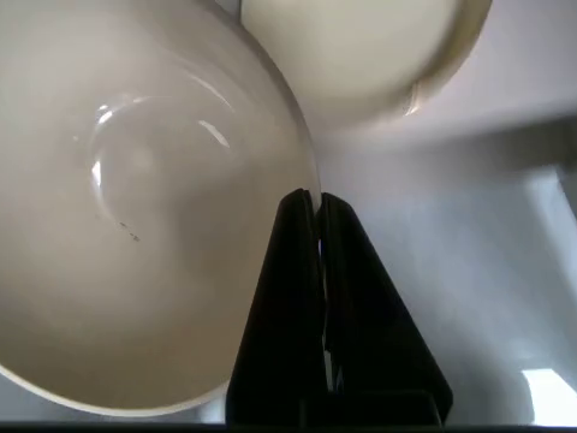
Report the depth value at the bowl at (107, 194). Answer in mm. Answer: around 193 mm
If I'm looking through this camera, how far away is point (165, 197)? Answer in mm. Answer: around 193 mm
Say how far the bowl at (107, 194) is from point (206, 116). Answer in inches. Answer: around 2.5 in
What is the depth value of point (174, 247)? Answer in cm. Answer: around 19.5 cm
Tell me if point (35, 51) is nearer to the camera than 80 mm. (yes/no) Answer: no
